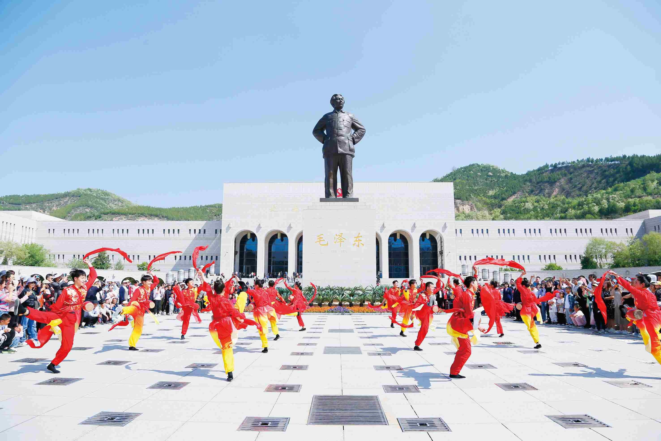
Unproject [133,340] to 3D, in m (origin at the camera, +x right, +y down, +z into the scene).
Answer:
(-4.18, 2.55, 8.24)

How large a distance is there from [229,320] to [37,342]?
20.3ft

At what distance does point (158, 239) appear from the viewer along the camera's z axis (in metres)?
61.8

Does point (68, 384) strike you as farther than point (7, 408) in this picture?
Yes

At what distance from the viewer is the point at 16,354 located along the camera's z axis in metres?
7.58

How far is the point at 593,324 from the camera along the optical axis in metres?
12.2

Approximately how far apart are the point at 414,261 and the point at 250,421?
5181 centimetres

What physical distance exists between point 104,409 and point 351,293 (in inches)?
548

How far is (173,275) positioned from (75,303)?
3575cm

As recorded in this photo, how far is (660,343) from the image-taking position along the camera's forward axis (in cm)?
577

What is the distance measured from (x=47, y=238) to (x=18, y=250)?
12229mm

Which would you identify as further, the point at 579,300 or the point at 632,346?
the point at 579,300

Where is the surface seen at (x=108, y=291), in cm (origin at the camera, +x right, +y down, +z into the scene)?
(-851, 274, 1491)

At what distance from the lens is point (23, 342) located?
9.05 m

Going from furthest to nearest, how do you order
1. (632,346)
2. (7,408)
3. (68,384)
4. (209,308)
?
(632,346), (209,308), (68,384), (7,408)

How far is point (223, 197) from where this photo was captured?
55438 millimetres

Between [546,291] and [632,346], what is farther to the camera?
[546,291]

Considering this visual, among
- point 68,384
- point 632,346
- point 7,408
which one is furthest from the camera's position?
point 632,346

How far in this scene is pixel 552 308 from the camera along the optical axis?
1452 centimetres

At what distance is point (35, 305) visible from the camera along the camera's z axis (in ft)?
28.7

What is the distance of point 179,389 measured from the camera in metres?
5.14

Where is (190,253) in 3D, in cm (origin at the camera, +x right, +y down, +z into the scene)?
(-2230, 527, 6181)

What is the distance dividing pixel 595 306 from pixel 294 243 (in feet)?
147
